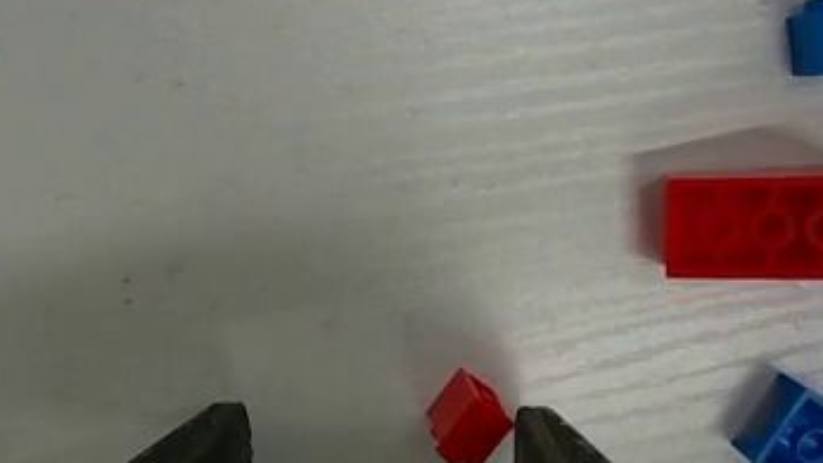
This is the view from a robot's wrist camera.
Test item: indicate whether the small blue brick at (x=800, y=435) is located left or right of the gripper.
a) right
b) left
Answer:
a
